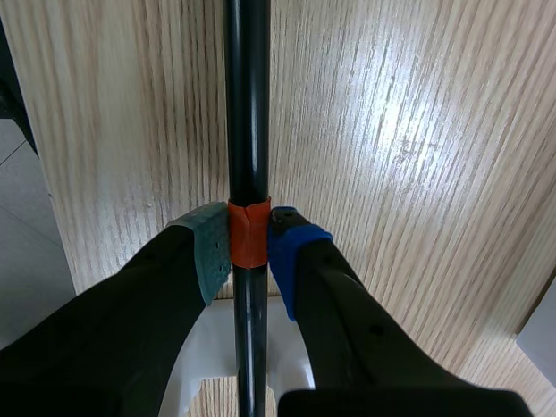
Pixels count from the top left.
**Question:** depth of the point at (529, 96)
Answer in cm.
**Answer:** 12.3

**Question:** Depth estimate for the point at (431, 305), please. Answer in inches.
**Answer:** 7.0

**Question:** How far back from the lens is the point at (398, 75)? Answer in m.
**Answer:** 0.114

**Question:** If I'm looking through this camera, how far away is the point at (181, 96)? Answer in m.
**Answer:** 0.108

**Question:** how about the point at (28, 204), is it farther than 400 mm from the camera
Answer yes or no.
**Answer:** Yes.

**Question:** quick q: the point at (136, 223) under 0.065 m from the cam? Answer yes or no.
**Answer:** No.

